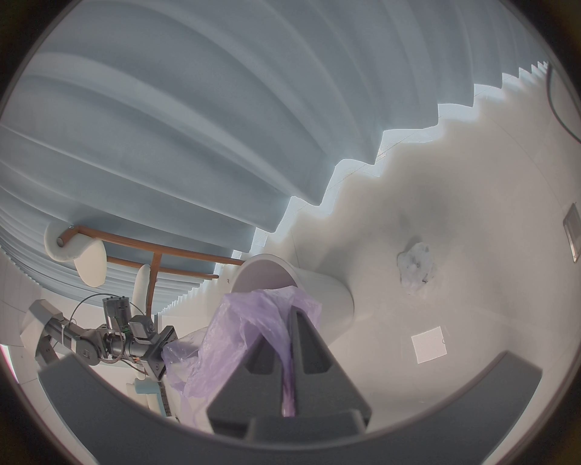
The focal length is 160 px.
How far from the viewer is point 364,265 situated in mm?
387

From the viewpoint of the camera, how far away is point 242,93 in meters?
0.24

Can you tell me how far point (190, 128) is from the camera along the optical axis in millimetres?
295

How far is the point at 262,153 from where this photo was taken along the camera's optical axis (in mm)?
320

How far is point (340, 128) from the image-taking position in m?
0.34

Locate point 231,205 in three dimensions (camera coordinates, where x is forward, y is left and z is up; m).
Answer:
(0.458, 0.181, 0.084)

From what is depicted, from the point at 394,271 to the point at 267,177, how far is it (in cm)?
44.1

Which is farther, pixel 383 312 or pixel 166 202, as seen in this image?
pixel 166 202

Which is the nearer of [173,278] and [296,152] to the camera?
[296,152]

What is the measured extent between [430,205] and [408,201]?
5.8 centimetres

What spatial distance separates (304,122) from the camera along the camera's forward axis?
354mm

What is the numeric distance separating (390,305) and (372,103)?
52.3 centimetres

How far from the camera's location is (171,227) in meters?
0.45

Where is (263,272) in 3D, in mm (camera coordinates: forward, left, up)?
(316, 56, -81)

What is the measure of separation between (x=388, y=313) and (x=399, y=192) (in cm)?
31.5

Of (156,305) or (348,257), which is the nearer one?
(348,257)

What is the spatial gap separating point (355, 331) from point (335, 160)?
52.2cm

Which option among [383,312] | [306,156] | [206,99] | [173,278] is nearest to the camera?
[206,99]

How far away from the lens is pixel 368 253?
1.281 ft

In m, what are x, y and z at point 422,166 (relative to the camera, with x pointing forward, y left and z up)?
(0.333, -0.369, 0.185)

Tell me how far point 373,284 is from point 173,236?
67.7 cm

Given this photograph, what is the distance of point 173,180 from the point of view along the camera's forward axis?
0.33 metres

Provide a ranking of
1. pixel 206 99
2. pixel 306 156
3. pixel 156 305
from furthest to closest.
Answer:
pixel 156 305
pixel 306 156
pixel 206 99
